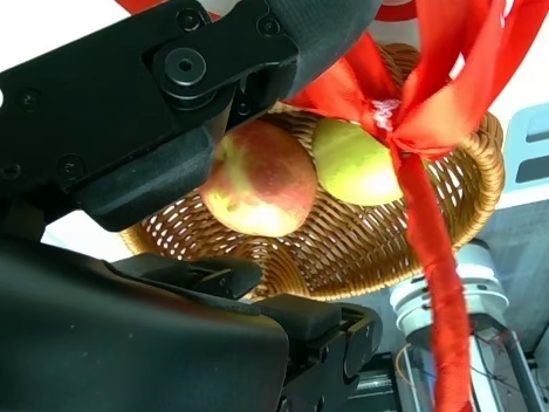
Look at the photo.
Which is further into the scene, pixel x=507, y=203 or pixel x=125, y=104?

The farther one is pixel x=507, y=203.

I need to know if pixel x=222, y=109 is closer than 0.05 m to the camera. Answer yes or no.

No.

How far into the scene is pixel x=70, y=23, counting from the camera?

Roughly 0.226 m.

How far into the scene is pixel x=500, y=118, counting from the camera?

Depth: 0.305 m.

